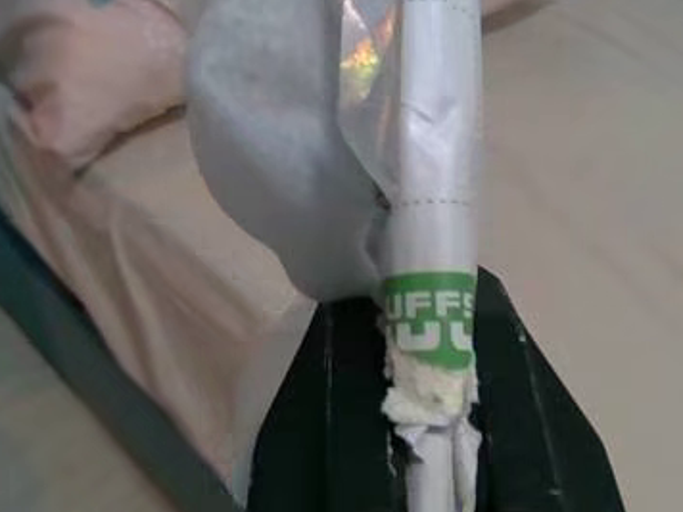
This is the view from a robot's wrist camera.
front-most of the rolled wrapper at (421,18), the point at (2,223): the rolled wrapper at (421,18)
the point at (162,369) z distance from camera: 27.4 inches
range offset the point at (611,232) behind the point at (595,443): 23.9 inches
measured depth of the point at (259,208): 3.4 inches
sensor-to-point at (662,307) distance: 24.1 inches
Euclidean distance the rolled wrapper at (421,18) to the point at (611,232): 25.2 inches
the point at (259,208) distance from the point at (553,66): 33.4 inches
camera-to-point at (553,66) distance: 34.3 inches
